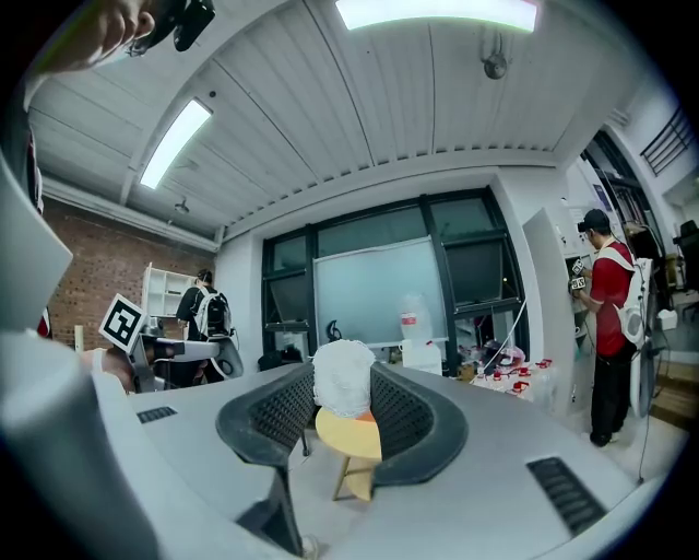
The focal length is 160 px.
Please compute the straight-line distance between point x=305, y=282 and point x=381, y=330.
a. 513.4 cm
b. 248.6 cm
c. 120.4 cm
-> c
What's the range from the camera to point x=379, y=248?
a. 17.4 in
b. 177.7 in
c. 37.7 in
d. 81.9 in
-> d
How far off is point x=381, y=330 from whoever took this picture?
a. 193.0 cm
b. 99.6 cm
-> a
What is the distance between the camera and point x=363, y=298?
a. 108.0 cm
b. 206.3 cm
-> b
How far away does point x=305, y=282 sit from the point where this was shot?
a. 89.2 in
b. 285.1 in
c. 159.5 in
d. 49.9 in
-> a
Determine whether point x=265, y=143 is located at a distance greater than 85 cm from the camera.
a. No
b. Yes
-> b
